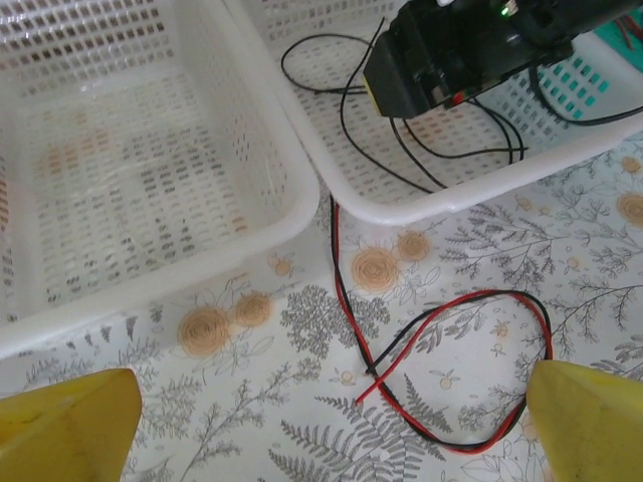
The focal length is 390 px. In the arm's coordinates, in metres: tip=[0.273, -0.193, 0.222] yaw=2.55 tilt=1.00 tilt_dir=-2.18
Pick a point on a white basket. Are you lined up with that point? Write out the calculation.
White basket: at (155, 168)
Spot straight below the gripper: (323, 445)
Error right in the picture ≈ -0.162 m
Error up in the picture ≈ 0.237 m
Picture right, in the arm's axes = (cos(yaw), sin(yaw)) = (cos(2.55), sin(2.55)) = (-0.830, 0.558)
Picture up, in the arm's axes = (-sin(yaw), cos(yaw)) = (-0.558, -0.830)
Move = error right × picture right + error up × picture up = -0.162 × (-0.830, 0.558) + 0.237 × (-0.558, -0.830) = (0.002, -0.287) m
New position = tip + move = (0.273, -0.193) + (0.002, -0.287) = (0.275, -0.480) m
Length of the move = √(0.002² + (-0.287)²) = 0.287 m
Lined up (within 0.02 m)? 0.287 ≥ 0.02, so no
